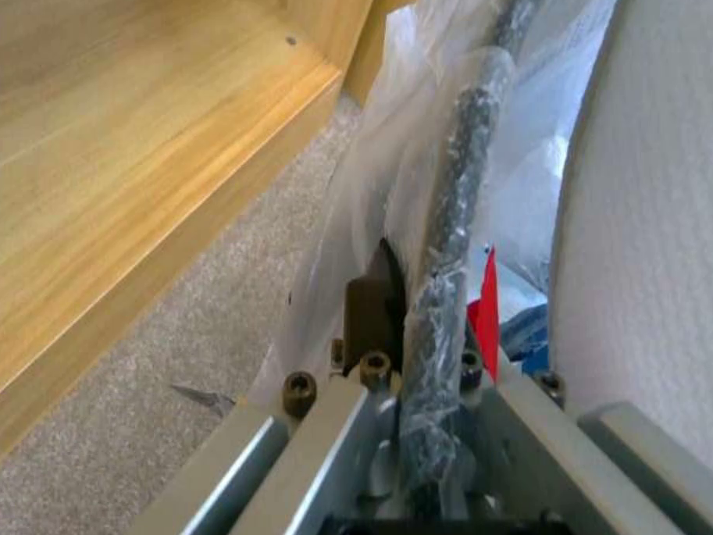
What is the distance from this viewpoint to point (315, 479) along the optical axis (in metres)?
0.074

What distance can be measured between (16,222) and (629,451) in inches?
16.56

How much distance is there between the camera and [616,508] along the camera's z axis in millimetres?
66

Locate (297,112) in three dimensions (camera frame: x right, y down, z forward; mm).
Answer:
(-76, -149, 491)

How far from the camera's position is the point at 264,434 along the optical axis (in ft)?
0.282

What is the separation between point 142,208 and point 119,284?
0.195ft

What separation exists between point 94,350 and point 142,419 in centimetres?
6.9

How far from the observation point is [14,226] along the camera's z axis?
0.314m

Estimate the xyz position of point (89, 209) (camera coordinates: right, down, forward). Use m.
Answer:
(-0.242, -0.039, 0.342)

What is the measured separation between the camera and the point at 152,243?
35.5cm

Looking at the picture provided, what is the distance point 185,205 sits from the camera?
38.1 cm

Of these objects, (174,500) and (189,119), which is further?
(189,119)

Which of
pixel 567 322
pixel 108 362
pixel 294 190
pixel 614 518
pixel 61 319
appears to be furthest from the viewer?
pixel 294 190

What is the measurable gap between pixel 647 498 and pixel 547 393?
3.1 centimetres

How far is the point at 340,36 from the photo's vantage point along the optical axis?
51.5 centimetres

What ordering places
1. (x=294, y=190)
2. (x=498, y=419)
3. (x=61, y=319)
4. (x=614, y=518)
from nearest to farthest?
(x=614, y=518) < (x=498, y=419) < (x=61, y=319) < (x=294, y=190)

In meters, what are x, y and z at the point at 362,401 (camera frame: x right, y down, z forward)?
(0.001, 0.024, 0.092)

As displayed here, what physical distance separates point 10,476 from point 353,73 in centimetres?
57.3

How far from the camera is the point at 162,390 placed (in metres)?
0.398

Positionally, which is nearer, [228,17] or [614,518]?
[614,518]

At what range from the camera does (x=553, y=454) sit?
76 mm

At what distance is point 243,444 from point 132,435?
365 mm
